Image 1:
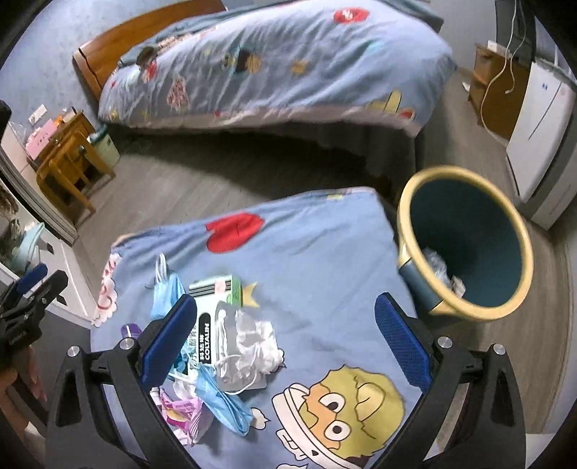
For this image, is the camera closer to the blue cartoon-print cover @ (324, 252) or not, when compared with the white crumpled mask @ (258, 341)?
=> No
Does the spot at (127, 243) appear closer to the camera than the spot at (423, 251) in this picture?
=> Yes
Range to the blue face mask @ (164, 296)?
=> 10.5 in
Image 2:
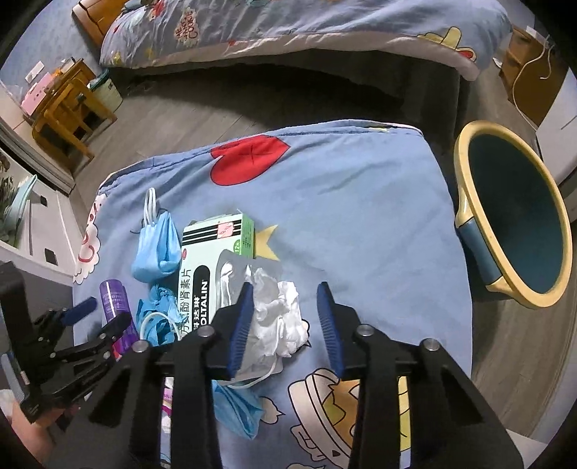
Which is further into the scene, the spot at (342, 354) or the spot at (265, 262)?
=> The spot at (265, 262)
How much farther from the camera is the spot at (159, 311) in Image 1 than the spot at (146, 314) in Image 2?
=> 2.7 in
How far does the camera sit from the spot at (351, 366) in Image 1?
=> 8.1 in
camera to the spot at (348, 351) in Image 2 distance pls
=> 2.7 in
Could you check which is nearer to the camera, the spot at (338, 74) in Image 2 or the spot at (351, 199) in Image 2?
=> The spot at (351, 199) in Image 2
